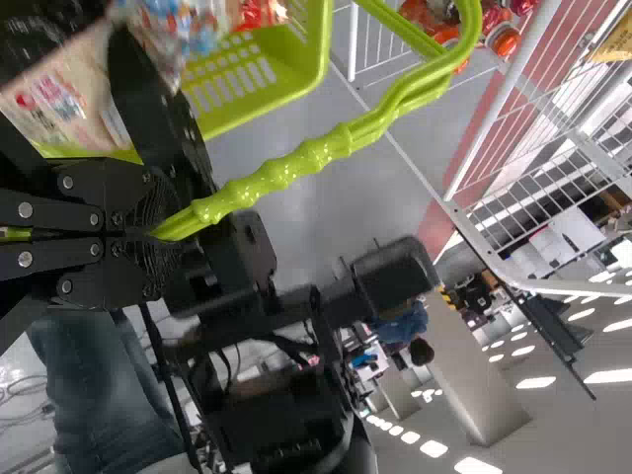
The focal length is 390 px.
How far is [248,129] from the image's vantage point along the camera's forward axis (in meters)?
1.690

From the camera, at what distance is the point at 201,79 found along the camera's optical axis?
38.8 cm

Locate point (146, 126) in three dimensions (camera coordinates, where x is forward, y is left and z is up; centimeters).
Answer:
(21.8, 9.5, 6.0)

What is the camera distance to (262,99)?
382 millimetres

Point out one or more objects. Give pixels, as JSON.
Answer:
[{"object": "held bag", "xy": [74, 94]}, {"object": "basket handle", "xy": [286, 170]}]

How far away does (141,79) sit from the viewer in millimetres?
213

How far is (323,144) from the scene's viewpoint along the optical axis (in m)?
0.153

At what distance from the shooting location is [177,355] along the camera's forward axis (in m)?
0.227

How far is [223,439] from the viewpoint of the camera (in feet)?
0.756

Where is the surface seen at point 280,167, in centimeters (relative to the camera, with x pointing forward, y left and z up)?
(15.3, 1.4, 2.6)

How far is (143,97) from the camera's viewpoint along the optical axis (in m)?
0.214
